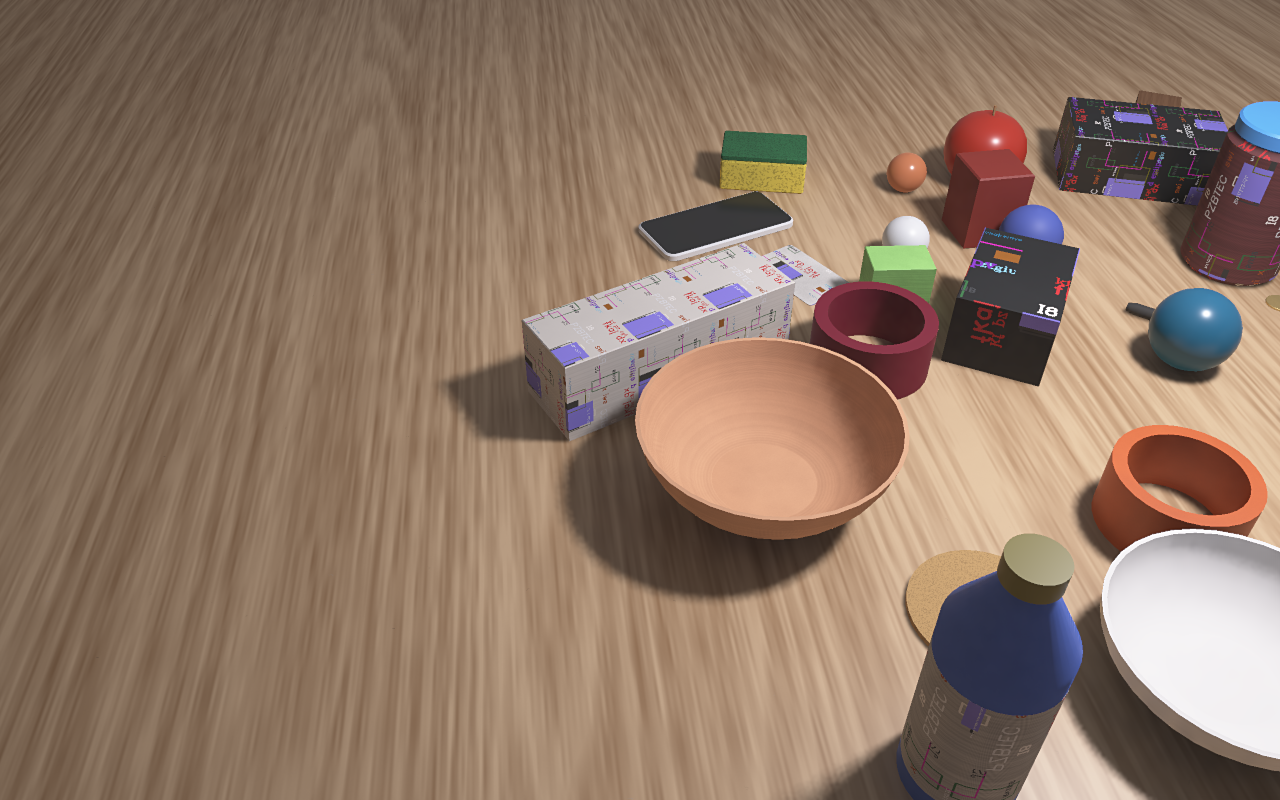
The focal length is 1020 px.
Query: The sponge located at (763, 162) or the bowl located at (771, 436), farther from camera? Reply in plain English.
Result: the sponge
Query: How far is the box located at (1010, 306) from me, looking through this camera (inches)? A rough figure will do. Reply in plain English.
Result: Close to 31 inches.
Query: From the camera, how far is the plug located at (1140, 310) (inches)? A rough figure will do. Reply in plain English.
Result: Depth: 35 inches.
